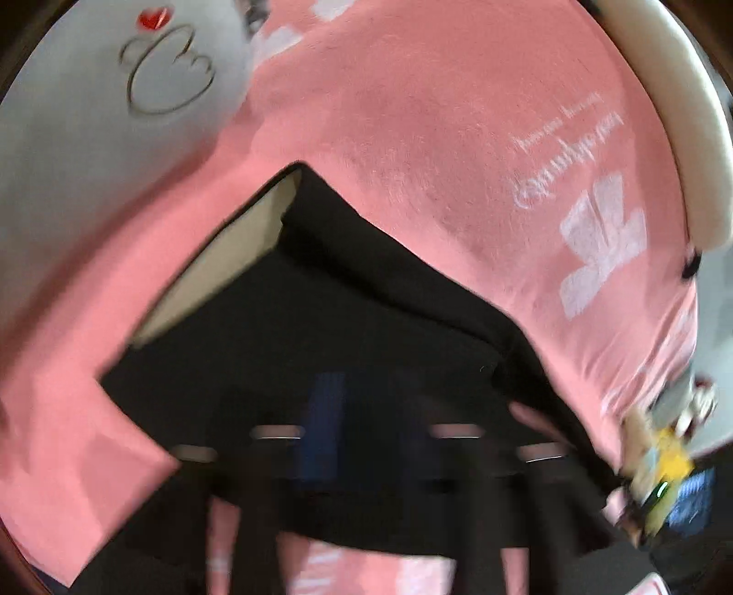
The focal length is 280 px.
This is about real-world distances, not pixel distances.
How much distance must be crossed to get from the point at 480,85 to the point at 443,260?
24.9 centimetres

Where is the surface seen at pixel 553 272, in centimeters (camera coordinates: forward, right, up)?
(41.9, 32.7, 6.1)

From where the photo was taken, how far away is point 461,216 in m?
0.363

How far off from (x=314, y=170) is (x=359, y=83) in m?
0.134

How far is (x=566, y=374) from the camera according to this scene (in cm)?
42.3

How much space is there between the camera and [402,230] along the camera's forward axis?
1.030 ft

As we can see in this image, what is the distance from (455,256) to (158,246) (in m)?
0.337

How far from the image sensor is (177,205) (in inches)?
6.65

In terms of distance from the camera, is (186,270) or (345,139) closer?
(186,270)

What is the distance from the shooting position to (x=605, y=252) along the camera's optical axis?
39.4 cm

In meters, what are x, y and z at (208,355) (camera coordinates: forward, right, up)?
(0.139, -0.088, -0.027)

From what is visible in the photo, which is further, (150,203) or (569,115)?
(569,115)

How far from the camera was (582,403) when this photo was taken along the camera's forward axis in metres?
0.417

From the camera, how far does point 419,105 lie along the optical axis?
28.2 centimetres

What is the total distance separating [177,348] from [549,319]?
1.823 ft

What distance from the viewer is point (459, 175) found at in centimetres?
33.5
